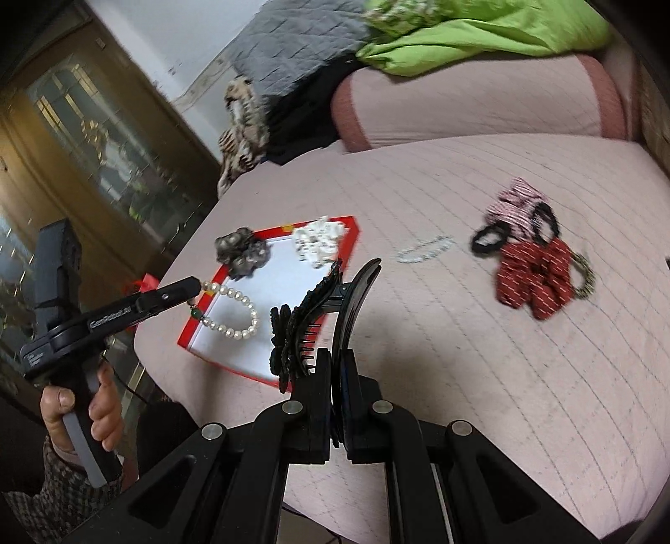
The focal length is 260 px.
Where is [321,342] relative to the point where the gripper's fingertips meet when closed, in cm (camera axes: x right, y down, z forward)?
(-1.2, 2.7, 16.5)

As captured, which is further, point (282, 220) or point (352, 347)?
point (282, 220)

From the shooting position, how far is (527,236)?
23.3 centimetres

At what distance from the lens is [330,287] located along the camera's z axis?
5.01 inches

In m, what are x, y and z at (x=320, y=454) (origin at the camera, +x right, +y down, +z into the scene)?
(-0.003, 0.047, 0.062)

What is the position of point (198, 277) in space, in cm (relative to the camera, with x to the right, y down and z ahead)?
(-33.3, -2.8, 58.6)

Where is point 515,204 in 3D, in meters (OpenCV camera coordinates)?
(0.229, -0.104, 0.247)

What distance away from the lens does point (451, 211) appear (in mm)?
327

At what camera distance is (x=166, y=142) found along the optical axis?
96.0 cm

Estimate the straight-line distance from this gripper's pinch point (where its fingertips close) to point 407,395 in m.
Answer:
0.13

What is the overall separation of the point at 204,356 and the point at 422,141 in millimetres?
639

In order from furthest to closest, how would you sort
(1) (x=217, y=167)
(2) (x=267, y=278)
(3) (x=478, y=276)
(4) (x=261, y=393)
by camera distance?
1. (1) (x=217, y=167)
2. (2) (x=267, y=278)
3. (4) (x=261, y=393)
4. (3) (x=478, y=276)

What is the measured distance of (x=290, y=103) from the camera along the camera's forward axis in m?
0.67

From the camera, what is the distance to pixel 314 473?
20.5 centimetres

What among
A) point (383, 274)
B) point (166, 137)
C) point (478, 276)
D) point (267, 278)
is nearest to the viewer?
point (478, 276)

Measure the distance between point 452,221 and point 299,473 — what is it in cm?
35.8

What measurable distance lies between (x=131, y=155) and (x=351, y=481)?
4.697 feet

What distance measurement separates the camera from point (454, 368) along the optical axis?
8.22 inches

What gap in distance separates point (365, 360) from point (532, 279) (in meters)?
0.19

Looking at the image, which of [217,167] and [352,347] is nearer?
[352,347]

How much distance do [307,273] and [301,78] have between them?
2.262 ft

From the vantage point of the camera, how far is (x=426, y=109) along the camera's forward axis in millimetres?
457

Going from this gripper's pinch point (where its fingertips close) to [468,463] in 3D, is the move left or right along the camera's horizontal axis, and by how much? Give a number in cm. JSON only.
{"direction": "right", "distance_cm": 3.3}

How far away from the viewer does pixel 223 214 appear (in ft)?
2.57

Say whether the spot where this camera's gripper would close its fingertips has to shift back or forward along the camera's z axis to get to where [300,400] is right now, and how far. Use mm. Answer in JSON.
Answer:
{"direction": "back", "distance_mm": 46}

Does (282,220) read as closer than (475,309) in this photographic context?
No

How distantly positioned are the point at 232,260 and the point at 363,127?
0.47 m
